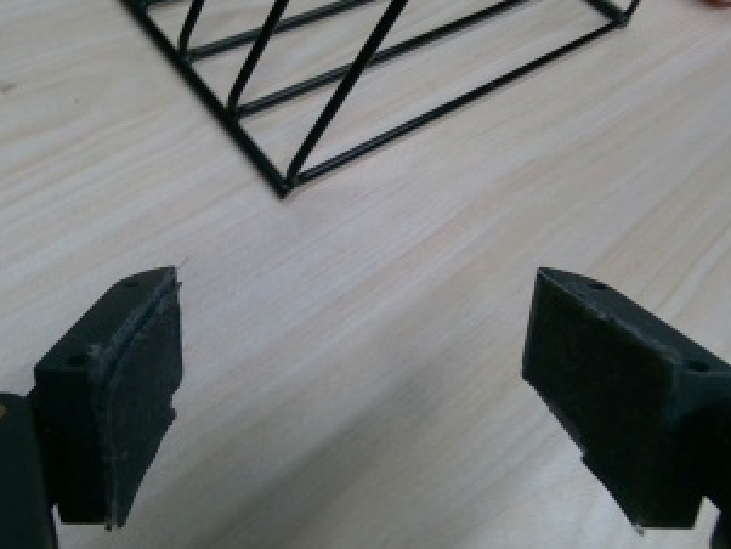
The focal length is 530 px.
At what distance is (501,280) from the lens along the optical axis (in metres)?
0.17

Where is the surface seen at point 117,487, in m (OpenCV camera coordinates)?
(-0.033, 0.029, 0.068)

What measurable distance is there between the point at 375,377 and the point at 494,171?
0.09m

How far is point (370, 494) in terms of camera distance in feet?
0.42

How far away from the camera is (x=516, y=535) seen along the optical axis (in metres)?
0.13

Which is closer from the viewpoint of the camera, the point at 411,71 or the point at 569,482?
the point at 569,482

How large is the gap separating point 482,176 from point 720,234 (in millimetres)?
88

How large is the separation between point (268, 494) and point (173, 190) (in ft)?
0.30

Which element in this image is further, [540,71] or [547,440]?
[540,71]

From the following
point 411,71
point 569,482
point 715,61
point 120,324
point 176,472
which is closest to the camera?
point 120,324

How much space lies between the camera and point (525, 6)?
0.24m

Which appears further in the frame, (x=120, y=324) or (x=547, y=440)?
(x=547, y=440)

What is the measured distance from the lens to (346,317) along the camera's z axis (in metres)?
0.15

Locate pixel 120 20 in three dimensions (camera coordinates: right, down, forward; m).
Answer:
(-0.089, -0.092, 0.181)

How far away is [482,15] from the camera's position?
230 millimetres

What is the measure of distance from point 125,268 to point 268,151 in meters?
0.06

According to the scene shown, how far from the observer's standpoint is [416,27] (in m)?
0.22

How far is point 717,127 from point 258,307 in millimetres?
205

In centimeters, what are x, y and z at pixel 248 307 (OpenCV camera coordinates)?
(-3.2, 0.9, 14.2)

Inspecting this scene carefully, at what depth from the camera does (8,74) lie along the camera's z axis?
0.16 meters

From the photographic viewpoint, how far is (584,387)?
0.09 metres

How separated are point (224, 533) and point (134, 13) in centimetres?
17.6

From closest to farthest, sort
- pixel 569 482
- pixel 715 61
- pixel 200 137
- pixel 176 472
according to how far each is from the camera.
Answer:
pixel 176 472 → pixel 569 482 → pixel 200 137 → pixel 715 61
